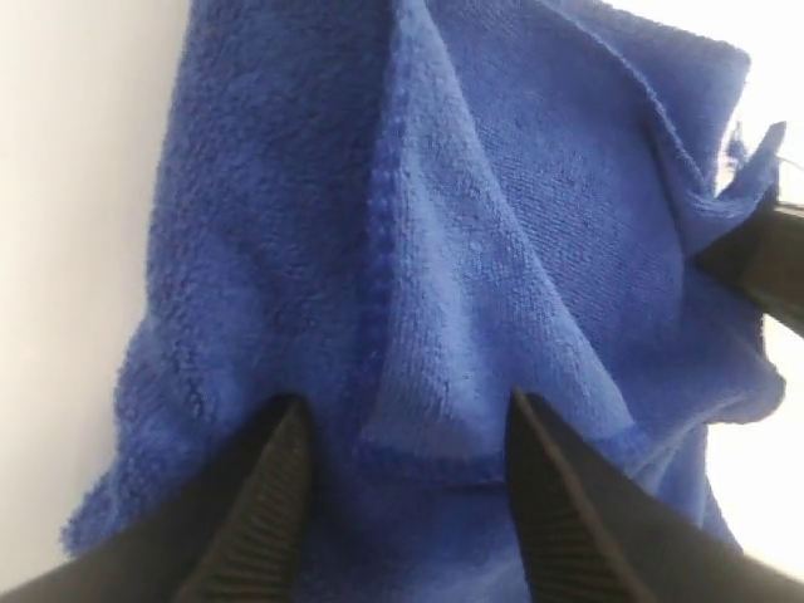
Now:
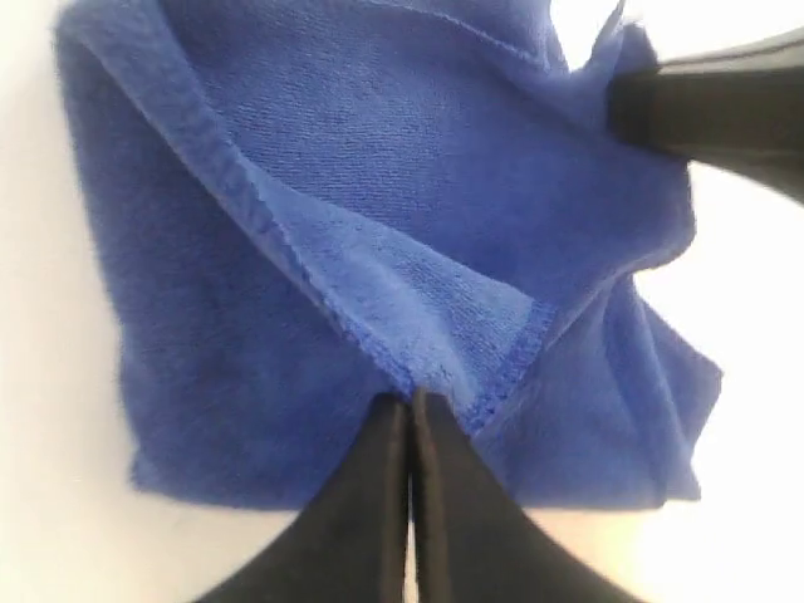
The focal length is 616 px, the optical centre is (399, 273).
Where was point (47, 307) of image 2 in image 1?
[85, 245]
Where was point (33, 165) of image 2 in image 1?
[136, 58]
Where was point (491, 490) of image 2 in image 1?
on the gripper
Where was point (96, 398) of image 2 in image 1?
[102, 383]
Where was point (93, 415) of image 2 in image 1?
[91, 403]
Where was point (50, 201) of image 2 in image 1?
[140, 112]
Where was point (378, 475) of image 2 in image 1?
on the gripper
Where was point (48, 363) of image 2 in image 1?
[59, 319]
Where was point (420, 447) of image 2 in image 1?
on the gripper
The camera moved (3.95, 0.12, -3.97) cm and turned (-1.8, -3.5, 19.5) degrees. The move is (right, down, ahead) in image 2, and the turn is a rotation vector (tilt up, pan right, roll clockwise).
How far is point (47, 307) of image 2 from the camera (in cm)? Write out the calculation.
Match in image 1: (85, 245)
Lens distortion: small
Without the rotation = (85, 245) rotated by (1.8, 3.5, -19.5) degrees = (136, 324)
Disparity in x = 136 − 47 = 89 px
Pixels from centre = 136 − 399 = -263 px
Depth = (focal length × move right − pixels from centre × move ahead) / disparity = (616 × 3.95 − (-263) × (-3.97)) / 89 = (2433.2 − 1044.11) / 89 = 1389.09 / 89 = 15.6 cm
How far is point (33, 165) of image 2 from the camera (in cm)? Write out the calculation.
Match in image 1: (136, 58)
Lens distortion: small
Without the rotation = (136, 58) rotated by (1.8, 3.5, -19.5) degrees = (118, 135)
Disparity in x = 118 − 33 = 85 px
Pixels from centre = 118 − 399 = -281 px
Depth = (focal length × move right − pixels from centre × move ahead) / disparity = (616 × 3.95 − (-281) × (-3.97)) / 85 = (2433.2 − 1115.57) / 85 = 1317.63 / 85 = 15.5 cm
